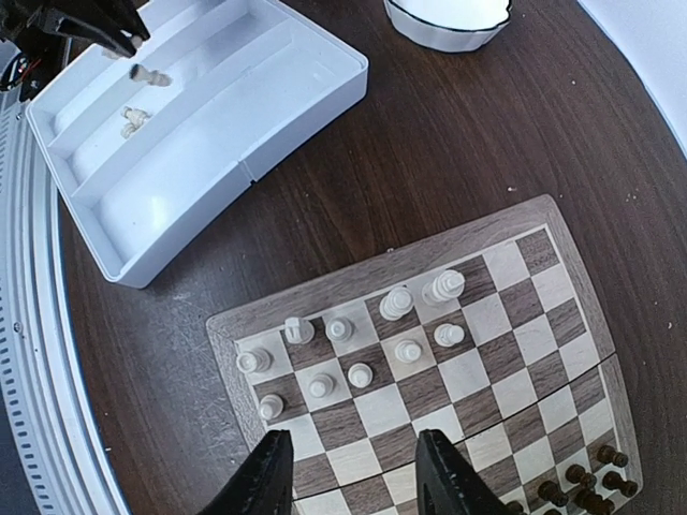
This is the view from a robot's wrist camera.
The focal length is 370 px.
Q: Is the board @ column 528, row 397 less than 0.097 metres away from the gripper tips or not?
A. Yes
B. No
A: B.
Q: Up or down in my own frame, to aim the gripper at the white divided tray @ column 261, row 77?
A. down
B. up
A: B.
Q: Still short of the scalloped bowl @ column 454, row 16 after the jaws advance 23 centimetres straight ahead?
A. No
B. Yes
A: B.
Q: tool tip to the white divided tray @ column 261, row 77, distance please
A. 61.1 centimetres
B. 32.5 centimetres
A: B.
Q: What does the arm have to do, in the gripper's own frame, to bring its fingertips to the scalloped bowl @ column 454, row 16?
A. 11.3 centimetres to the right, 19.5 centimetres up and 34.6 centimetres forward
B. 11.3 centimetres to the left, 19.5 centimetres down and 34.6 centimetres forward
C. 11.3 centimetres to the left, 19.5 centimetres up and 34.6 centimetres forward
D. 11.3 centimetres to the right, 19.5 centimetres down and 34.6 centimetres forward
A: A.
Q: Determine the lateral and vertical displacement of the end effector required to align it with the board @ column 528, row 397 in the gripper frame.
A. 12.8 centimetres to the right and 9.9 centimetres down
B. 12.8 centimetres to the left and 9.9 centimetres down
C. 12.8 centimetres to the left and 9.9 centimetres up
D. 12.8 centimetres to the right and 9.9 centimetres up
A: A.
